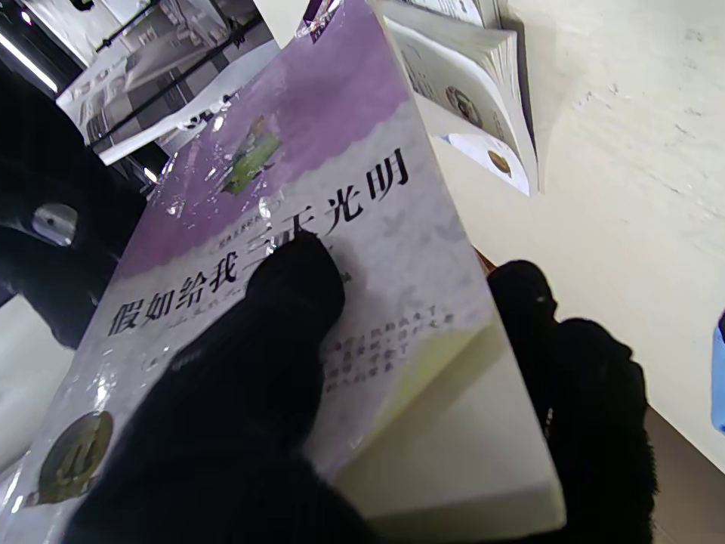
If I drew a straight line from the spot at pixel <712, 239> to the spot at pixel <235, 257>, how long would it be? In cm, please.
24.3 centimetres
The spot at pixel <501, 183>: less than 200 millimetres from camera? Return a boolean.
False
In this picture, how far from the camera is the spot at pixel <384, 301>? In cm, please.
9.9 centimetres
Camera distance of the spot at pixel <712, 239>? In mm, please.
217 millimetres
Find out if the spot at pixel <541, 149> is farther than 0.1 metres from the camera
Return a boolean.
True
